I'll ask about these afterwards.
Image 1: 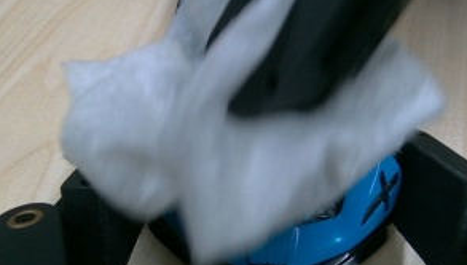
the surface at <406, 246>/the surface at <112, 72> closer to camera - The surface at <112, 72>.
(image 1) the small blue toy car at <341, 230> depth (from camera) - 8 centimeters.
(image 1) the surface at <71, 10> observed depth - 15 centimeters.
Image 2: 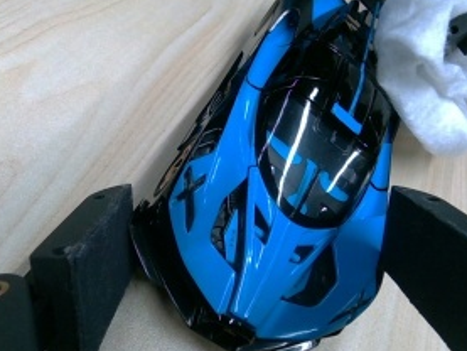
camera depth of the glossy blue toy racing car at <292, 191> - 9 centimeters.
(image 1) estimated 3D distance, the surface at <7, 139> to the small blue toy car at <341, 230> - 11 centimeters.
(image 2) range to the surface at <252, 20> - 18 centimeters.
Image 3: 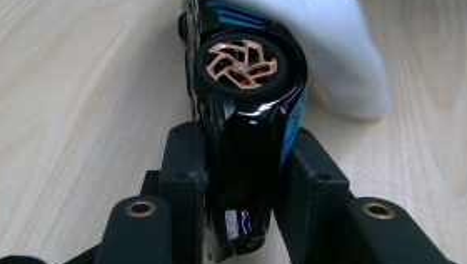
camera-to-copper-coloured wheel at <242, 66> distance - 7 centimeters.
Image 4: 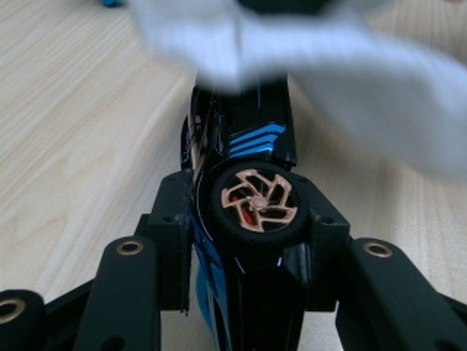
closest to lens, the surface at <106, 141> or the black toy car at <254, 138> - The black toy car at <254, 138>.
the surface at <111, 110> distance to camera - 18 centimeters.
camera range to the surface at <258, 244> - 7 centimeters.
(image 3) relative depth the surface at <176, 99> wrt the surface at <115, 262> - 11 centimeters.
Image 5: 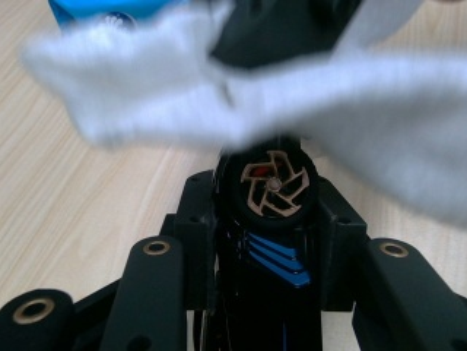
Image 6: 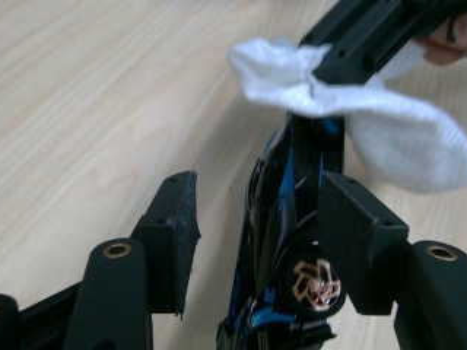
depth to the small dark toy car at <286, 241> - 10 centimeters.
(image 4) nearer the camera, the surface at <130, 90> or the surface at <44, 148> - The surface at <44, 148>.
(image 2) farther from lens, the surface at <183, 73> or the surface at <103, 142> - The surface at <183, 73>.
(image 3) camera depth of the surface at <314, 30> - 10 centimeters.
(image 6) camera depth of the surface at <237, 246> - 18 centimeters.
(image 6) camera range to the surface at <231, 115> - 22 centimeters.
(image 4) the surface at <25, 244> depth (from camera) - 13 centimeters.
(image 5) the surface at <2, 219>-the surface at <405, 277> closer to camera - The surface at <405, 277>.
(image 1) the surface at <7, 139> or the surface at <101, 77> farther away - The surface at <7, 139>.
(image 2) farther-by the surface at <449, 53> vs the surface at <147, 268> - 5 centimeters.
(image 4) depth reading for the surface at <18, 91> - 19 centimeters.
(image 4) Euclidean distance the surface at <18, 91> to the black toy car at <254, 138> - 18 centimeters.
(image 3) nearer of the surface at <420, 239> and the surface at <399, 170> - The surface at <420, 239>.
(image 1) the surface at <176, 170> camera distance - 7 centimeters.
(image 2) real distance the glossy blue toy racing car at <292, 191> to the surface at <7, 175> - 8 centimeters.
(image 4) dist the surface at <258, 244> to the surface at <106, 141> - 13 centimeters.
